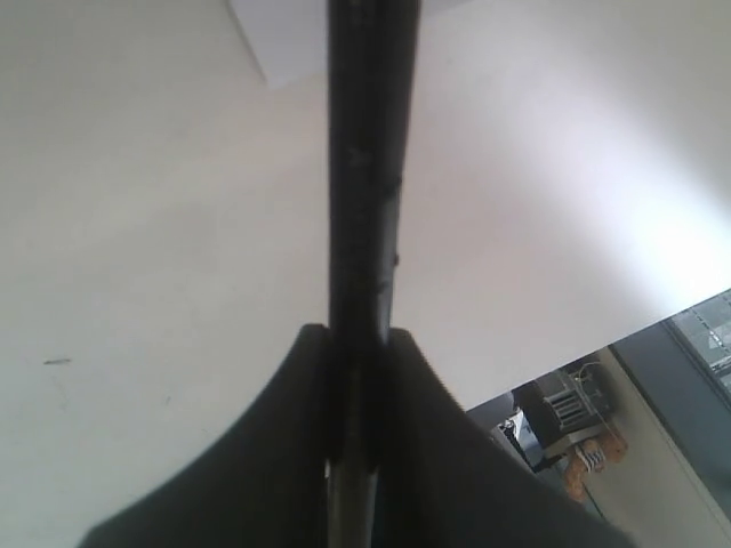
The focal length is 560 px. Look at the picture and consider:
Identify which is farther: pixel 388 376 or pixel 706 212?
pixel 706 212

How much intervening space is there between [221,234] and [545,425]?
2333mm

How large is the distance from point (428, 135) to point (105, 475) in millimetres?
197

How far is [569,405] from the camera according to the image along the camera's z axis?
2.26 metres

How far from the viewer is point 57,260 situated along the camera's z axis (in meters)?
0.15

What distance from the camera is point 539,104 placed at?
183mm

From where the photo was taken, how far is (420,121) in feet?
0.55

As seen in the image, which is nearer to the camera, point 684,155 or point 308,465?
point 308,465

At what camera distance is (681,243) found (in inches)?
12.67

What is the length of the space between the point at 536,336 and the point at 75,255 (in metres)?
0.26

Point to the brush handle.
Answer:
[368, 172]

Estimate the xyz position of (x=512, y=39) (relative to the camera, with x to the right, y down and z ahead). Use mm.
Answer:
(41, -59, 158)

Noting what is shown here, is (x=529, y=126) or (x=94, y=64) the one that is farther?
(x=529, y=126)

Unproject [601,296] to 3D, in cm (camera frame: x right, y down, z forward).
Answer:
(13.8, 2.8, 32.9)

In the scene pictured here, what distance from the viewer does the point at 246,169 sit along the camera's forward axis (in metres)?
0.15

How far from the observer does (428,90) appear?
0.16 meters

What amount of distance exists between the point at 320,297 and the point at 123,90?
108mm

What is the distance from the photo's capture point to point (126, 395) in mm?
205
